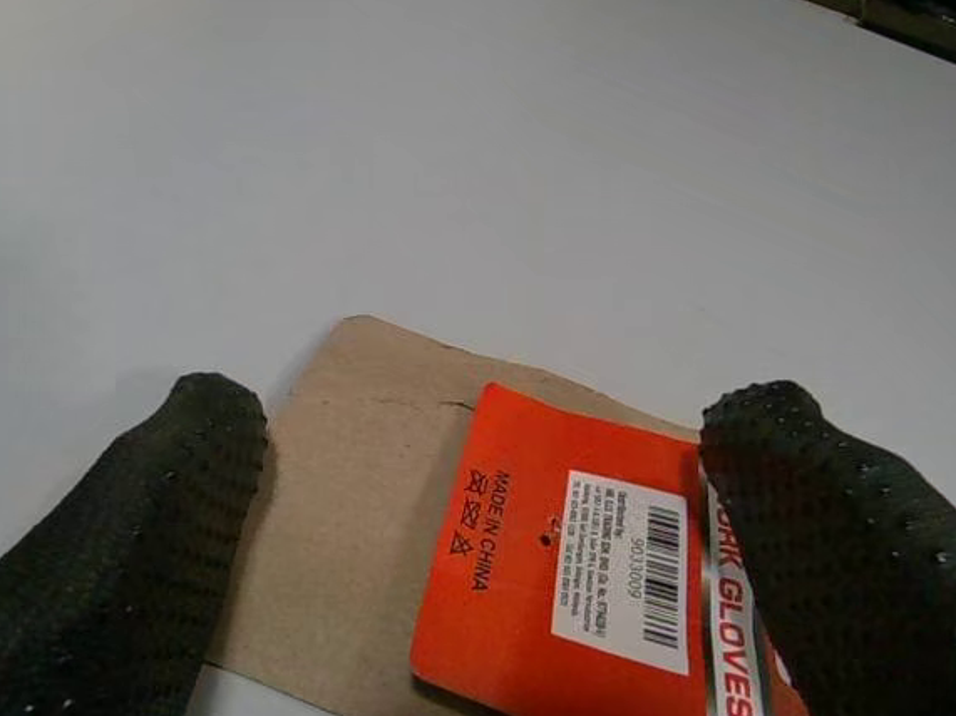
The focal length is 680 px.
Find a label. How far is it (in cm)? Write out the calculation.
Pixel: (621, 577)
Endpoints: (560, 564), (685, 579)
Span in pixels = √((685 - 560)² + (579 - 564)²) = 126 px
True span ≈ 1.9 cm
Depth = focal length × true span / span in pixels = 680 × 1.9 / 126 = 10.3 cm
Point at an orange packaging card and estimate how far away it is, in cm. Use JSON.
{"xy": [588, 606], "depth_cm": 9.5}
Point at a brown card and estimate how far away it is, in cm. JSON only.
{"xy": [367, 432], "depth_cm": 11.7}
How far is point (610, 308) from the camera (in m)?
0.160
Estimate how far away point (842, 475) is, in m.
0.073
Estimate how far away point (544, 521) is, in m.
0.104
